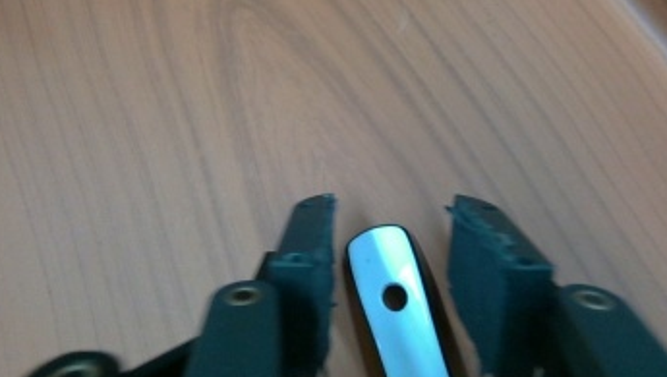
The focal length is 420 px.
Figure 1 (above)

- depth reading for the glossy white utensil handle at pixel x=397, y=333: 9.7 cm.
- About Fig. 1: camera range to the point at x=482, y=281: 7.5 cm.
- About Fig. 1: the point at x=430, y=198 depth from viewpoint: 11.6 cm.
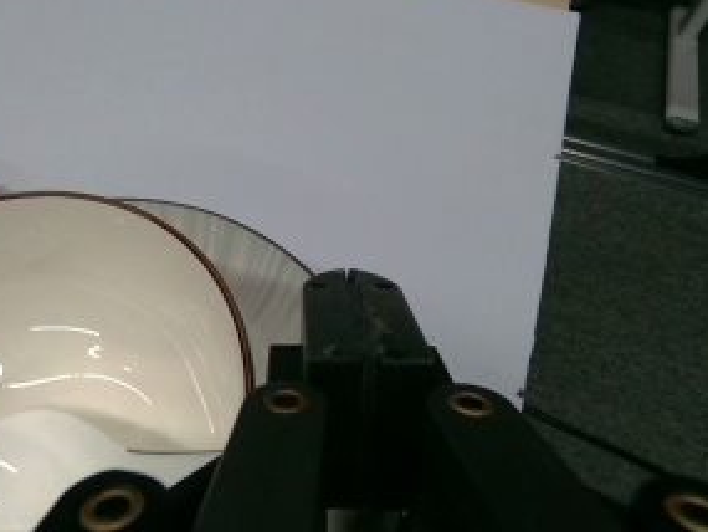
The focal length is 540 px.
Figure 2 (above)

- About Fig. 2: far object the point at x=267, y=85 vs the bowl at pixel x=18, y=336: The point at x=267, y=85.
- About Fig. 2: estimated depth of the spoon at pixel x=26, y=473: 14.0 cm.
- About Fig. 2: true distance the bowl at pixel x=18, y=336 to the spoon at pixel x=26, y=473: 3.8 cm.
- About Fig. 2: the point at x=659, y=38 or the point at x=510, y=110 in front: The point at x=510, y=110.
